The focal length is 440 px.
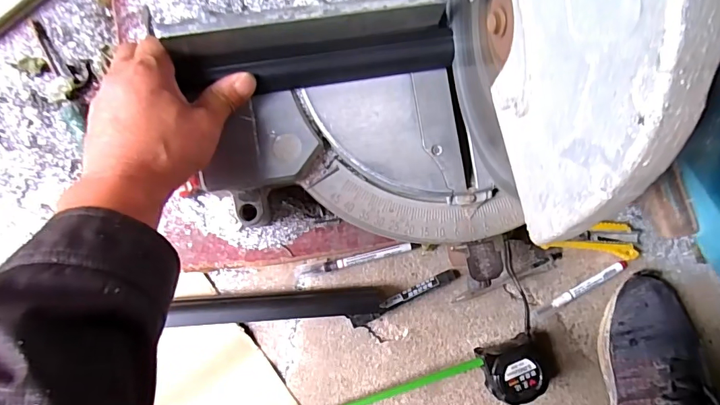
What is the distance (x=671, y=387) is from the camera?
45.2 cm

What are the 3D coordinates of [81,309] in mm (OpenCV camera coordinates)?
(-135, 52, 216)

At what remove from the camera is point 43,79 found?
0.464 m

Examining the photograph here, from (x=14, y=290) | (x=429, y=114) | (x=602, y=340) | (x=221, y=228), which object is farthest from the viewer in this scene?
(x=602, y=340)

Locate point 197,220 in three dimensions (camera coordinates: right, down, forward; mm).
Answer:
(-167, 18, 456)

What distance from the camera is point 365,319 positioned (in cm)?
48.3

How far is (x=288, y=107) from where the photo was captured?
39.3 centimetres

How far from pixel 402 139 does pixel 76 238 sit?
0.859ft

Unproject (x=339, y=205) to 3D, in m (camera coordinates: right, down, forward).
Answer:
(-0.019, 0.003, 0.415)

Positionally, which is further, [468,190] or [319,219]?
[319,219]

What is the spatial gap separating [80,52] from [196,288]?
277 millimetres

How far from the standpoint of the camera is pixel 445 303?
50.8 cm

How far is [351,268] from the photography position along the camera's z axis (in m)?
0.496

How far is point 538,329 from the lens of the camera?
51.8 centimetres

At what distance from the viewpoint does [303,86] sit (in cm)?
39.8

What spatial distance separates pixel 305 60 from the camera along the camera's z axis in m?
0.385

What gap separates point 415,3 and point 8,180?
1.452 feet

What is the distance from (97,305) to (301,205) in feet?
0.829

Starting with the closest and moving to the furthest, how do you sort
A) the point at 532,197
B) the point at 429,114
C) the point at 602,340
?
the point at 532,197, the point at 429,114, the point at 602,340

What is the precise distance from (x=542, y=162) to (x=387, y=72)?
0.209m

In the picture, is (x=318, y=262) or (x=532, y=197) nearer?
(x=532, y=197)

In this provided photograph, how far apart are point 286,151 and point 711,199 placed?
30.6 cm
